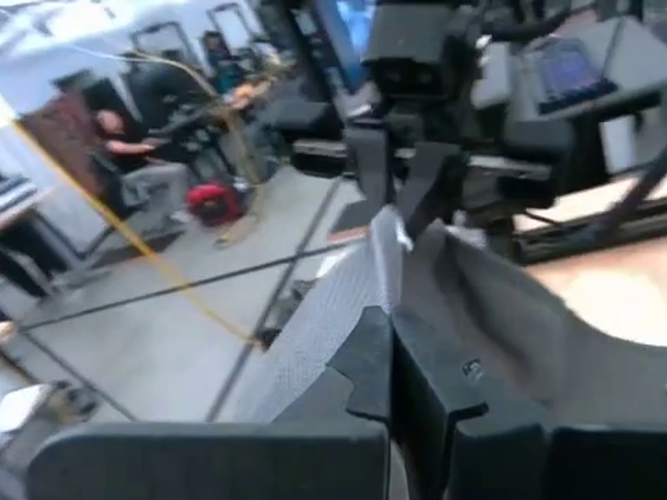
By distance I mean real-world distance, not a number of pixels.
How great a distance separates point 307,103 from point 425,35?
96 mm

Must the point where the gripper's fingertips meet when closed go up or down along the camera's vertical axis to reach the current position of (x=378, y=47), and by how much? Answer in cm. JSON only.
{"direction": "up", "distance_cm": 12.9}

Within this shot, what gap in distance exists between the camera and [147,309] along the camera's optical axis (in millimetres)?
3556

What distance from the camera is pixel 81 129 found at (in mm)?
4601

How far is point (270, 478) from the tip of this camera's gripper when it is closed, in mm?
75

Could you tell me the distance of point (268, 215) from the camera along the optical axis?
407.3 centimetres

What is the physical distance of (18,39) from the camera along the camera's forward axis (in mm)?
4526

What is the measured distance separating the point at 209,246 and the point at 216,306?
114.7 cm

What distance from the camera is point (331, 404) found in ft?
0.202

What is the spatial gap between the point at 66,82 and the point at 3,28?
65.7cm

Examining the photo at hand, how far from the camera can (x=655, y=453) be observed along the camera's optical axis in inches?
1.32

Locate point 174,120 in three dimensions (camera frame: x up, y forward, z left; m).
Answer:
(1.366, 4.801, 1.668)

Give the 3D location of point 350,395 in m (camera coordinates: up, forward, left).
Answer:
(-0.021, 0.064, -0.003)

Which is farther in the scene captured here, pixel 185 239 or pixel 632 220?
pixel 185 239

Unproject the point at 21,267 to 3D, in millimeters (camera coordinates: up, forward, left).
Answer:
(-167, 4405, 2988)

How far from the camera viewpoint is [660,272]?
1.862 feet

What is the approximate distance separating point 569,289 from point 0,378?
3332 mm

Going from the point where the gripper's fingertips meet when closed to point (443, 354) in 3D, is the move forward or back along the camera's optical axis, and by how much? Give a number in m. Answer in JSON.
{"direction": "back", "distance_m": 0.032}

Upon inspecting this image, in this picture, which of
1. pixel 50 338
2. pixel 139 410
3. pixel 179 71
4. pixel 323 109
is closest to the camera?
pixel 323 109

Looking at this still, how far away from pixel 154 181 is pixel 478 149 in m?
5.093

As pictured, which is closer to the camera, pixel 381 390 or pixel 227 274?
pixel 381 390

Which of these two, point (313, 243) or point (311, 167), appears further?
point (313, 243)

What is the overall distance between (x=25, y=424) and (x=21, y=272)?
237.1 centimetres

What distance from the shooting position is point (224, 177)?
4.651 meters

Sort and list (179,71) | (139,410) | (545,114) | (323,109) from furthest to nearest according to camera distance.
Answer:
(179,71), (139,410), (545,114), (323,109)

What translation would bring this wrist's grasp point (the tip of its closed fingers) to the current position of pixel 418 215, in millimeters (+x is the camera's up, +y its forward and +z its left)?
(39, 145, -34)

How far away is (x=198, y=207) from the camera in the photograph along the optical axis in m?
4.521
